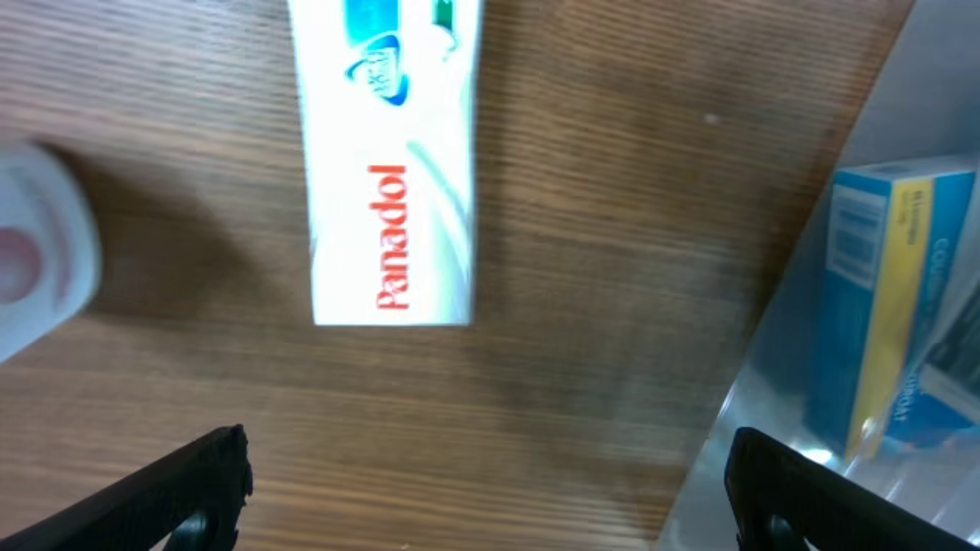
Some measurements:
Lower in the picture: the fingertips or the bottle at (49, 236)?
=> The fingertips.
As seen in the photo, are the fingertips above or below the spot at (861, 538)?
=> Above.
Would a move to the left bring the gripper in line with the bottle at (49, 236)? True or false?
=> True.
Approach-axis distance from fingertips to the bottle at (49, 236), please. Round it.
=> 7 cm.
